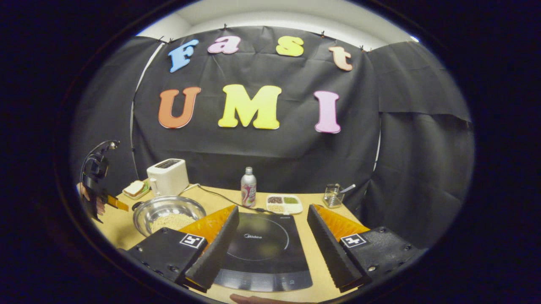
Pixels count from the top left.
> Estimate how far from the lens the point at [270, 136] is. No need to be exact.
Approximately 79cm.
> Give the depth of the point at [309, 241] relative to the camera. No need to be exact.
Roughly 35cm.
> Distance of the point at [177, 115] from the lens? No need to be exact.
Roughly 69cm from the viewpoint.
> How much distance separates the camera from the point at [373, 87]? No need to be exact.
It's about 70cm away.
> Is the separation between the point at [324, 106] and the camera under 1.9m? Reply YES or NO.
YES
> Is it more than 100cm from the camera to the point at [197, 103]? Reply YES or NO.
NO
